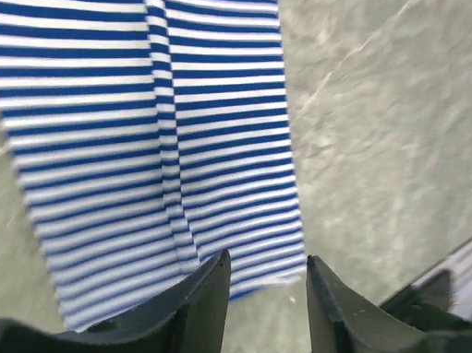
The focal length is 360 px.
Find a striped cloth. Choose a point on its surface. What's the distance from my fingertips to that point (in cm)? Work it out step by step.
Where the fingertips would meet: pixel (267, 261), depth ≈ 14.9 cm
Striped cloth: pixel (140, 105), depth ≈ 22.5 cm
Ahead = object depth - fingertip depth = 22.5 - 14.9 = 7.6 cm
Right of the fingertips ≈ -8.3 cm
Down from the fingertips ≈ -8.9 cm
Straight-line distance = √(ahead² + right² + down²) = √(7.6² + (-8.3)² + (-8.9)²) = 14.3 cm
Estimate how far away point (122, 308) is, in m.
0.243
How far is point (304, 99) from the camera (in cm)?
30.2
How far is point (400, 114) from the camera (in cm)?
38.3
